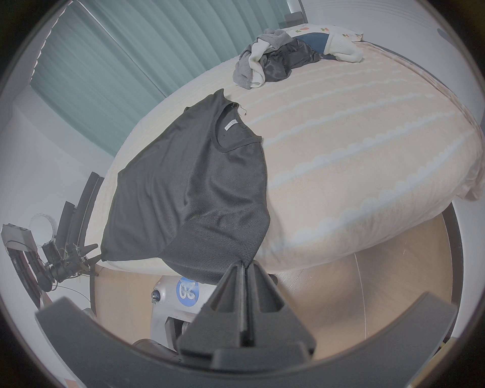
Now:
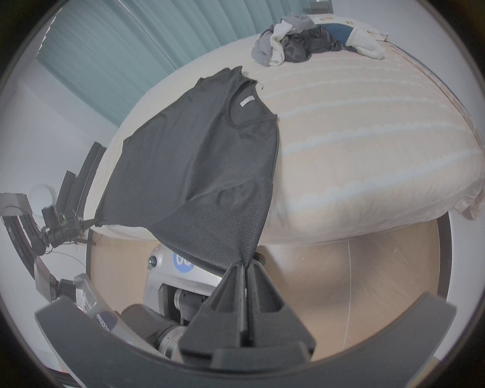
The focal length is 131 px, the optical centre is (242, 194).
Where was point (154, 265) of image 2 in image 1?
[158, 299]
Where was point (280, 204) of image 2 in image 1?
[273, 242]
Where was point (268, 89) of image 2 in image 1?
[252, 114]
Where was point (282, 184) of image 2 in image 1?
[273, 221]
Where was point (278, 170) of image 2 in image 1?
[268, 205]
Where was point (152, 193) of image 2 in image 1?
[147, 233]
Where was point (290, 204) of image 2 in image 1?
[284, 241]
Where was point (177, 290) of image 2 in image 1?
[184, 323]
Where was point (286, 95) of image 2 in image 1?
[269, 119]
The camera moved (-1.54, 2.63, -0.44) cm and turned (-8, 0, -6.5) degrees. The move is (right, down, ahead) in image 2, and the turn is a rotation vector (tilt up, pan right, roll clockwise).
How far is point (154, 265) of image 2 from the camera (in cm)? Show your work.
In image 1: (158, 299)
Lens distortion: too large to triangulate
Depth by eye ≈ 37.3 cm
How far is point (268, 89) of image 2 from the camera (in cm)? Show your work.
In image 1: (252, 114)
Lens distortion: too large to triangulate
Depth by eye ≈ 23.8 cm
